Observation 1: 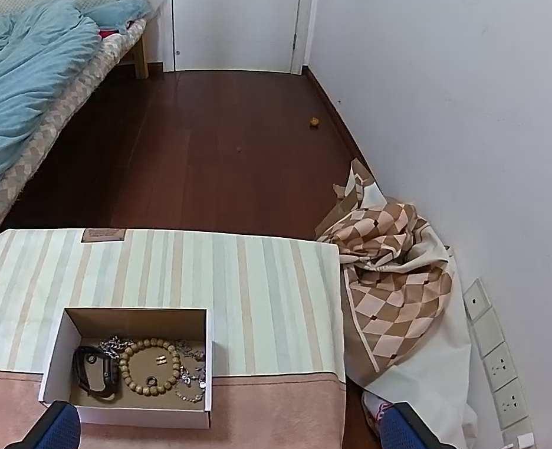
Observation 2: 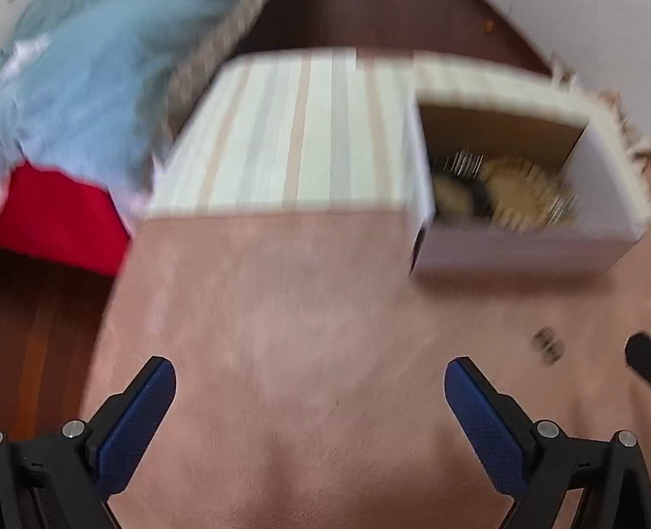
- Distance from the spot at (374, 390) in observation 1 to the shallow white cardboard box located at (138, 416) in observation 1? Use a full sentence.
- The spot at (374, 390) in observation 1 lies at a distance from the shallow white cardboard box located at (138, 416) in observation 1 of about 60.7 cm.
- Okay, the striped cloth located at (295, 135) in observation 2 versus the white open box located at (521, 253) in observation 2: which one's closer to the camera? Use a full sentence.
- Checking the striped cloth located at (295, 135) in observation 2 against the white open box located at (521, 253) in observation 2, the one with less depth is the white open box.
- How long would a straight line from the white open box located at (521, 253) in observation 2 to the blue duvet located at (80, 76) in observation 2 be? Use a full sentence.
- From the white open box located at (521, 253) in observation 2 to the blue duvet located at (80, 76) in observation 2 it is 45.3 cm.
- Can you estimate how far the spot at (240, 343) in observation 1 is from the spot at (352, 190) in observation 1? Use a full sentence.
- The vector from the spot at (352, 190) in observation 1 to the spot at (240, 343) in observation 1 has a length of 73.3 cm.
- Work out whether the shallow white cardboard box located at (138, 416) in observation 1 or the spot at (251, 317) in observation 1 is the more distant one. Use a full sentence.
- Between the spot at (251, 317) in observation 1 and the shallow white cardboard box located at (138, 416) in observation 1, the one that lies farther from the camera is the spot at (251, 317) in observation 1.
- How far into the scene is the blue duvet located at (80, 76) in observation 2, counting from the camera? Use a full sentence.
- Looking through the camera, the blue duvet located at (80, 76) in observation 2 is about 24.7 cm away.
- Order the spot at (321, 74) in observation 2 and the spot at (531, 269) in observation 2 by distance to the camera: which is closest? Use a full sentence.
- In the depth comparison of the spot at (321, 74) in observation 2 and the spot at (531, 269) in observation 2, the closer one is the spot at (531, 269) in observation 2.
